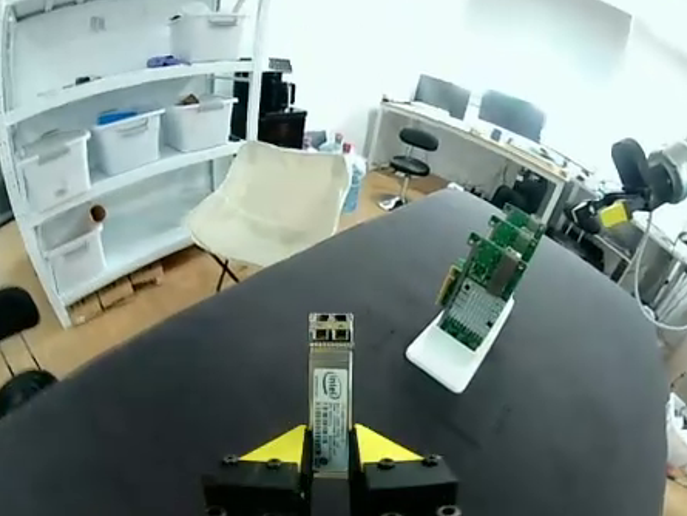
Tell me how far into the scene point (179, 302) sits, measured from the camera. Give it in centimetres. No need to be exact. ~133 centimeters
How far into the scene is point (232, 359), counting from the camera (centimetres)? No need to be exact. ~31 centimeters
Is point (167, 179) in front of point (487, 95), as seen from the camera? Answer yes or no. Yes
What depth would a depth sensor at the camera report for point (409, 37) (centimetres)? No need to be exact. ~262 centimeters
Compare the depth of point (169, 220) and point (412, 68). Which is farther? Point (412, 68)
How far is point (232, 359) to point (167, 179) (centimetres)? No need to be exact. ~173 centimeters
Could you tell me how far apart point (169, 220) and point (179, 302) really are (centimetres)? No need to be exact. ~54 centimeters
